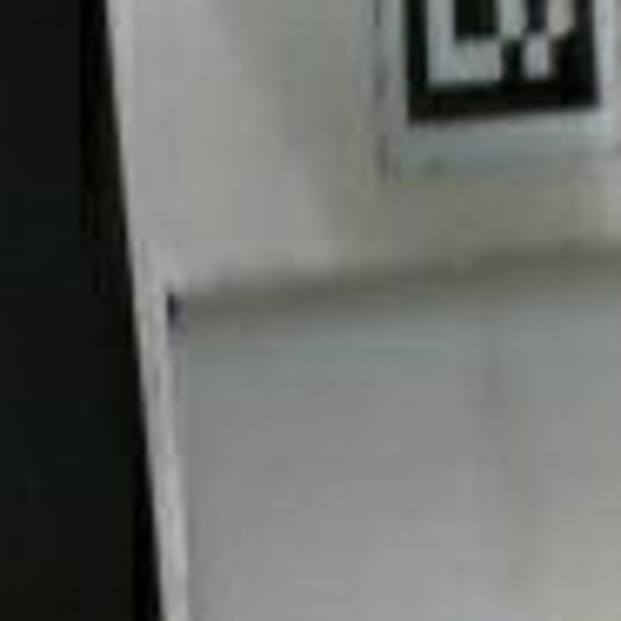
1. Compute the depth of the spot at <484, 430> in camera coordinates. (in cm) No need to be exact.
8
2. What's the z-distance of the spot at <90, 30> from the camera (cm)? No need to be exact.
13
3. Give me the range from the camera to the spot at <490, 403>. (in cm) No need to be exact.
8
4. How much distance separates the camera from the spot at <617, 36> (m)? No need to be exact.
0.11
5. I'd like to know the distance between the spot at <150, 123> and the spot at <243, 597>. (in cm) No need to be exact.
5
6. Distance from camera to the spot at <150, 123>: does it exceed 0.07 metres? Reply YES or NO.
YES
